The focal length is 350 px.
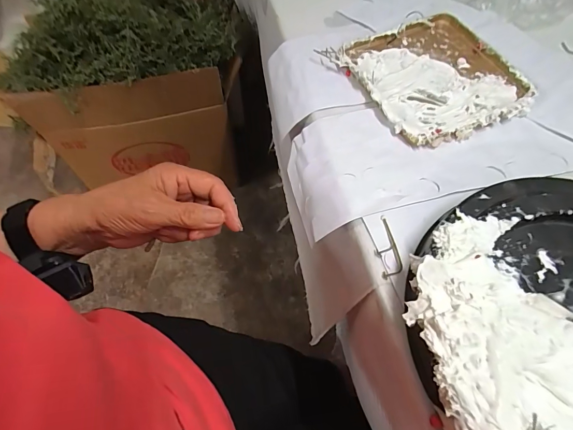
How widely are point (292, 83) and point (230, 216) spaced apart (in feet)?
0.871

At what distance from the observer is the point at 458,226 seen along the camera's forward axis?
316mm

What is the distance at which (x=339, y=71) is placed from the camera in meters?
0.472

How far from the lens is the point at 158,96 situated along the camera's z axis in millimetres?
811

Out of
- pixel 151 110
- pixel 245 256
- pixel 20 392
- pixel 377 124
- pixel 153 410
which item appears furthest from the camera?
pixel 245 256

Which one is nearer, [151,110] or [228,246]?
[151,110]

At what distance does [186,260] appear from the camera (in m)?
1.096

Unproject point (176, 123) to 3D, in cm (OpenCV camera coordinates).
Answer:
(-29.2, -24.1, 91.0)

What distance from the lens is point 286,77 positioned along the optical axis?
0.493 m

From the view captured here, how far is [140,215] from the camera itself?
273 millimetres

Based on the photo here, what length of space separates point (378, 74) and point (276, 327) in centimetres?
76.6

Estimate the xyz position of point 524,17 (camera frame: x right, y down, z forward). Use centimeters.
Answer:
(36.5, -30.5, 54.4)

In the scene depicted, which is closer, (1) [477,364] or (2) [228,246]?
(1) [477,364]

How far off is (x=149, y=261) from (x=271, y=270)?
15.12 inches

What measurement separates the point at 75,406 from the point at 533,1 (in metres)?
0.763

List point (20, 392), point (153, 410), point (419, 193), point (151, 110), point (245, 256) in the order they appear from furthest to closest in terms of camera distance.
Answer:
point (245, 256)
point (151, 110)
point (419, 193)
point (153, 410)
point (20, 392)

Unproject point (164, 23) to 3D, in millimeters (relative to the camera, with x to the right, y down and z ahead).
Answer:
(-276, -433, 777)

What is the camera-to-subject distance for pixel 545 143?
0.417 m

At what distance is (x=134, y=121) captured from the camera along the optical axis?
34.03 inches

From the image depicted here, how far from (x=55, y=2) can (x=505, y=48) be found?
2.801 feet

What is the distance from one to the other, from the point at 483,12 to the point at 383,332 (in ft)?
1.695

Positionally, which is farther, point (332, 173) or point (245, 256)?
point (245, 256)

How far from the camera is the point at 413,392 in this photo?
11.66 inches
